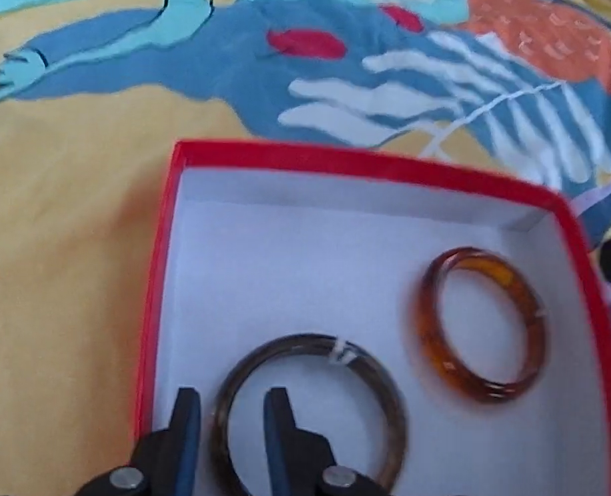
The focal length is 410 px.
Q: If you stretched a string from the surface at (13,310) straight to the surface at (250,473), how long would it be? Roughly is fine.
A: 12 centimetres
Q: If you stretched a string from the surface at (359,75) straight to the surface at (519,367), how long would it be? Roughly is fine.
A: 21 centimetres
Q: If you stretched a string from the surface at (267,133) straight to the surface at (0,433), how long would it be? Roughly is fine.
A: 19 centimetres
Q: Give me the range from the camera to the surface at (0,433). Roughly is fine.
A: 11 centimetres
